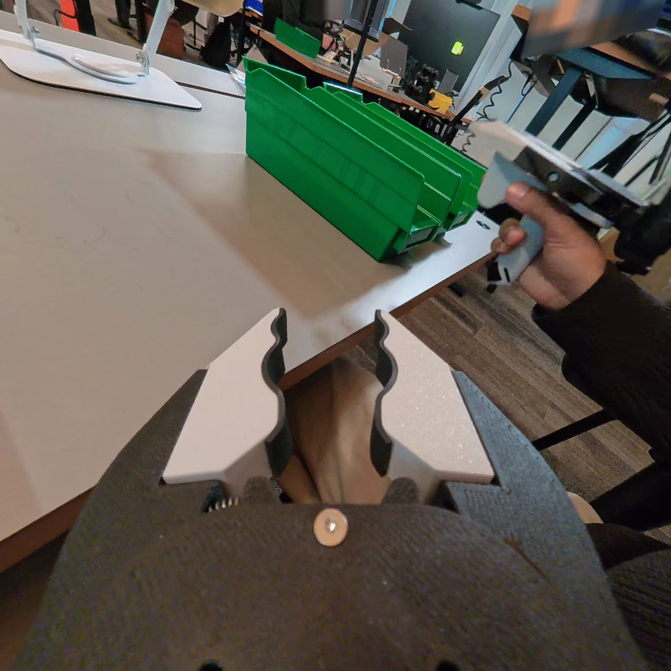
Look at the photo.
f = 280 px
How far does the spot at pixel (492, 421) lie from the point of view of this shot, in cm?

roughly 7.5 cm

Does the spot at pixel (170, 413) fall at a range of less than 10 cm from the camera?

yes

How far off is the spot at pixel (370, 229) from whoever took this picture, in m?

roughly 0.326 m

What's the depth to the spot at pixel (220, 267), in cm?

roughly 23.8 cm

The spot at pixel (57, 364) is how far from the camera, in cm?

roughly 14.6 cm

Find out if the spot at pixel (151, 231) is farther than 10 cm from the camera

yes

